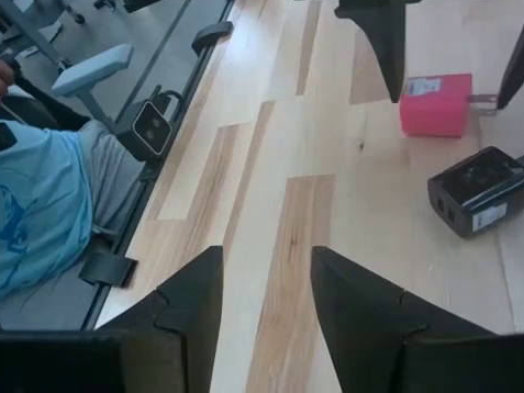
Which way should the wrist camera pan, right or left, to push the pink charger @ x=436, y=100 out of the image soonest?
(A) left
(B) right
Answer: A
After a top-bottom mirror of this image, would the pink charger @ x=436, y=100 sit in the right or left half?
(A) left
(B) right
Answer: B
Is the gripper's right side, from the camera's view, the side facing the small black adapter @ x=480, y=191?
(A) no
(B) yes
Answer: B
